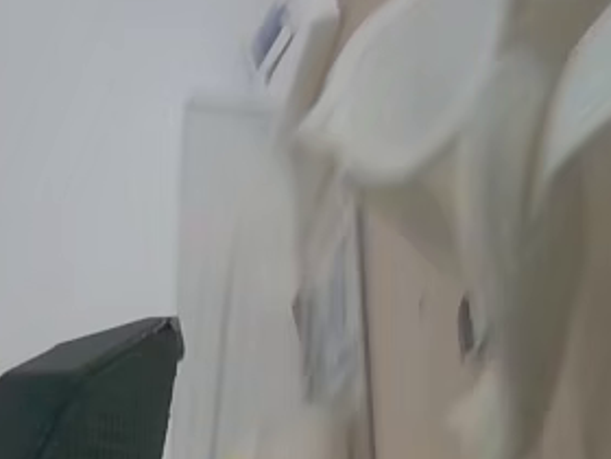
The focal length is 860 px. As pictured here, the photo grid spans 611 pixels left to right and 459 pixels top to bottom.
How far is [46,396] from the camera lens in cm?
7.3

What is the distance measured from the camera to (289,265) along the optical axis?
23.52 inches

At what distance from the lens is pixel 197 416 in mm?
553

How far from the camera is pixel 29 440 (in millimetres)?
68

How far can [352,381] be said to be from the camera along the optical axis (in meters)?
0.44

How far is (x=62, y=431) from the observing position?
0.07m

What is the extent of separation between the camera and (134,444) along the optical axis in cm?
8.6

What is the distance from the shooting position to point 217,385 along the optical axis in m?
0.56
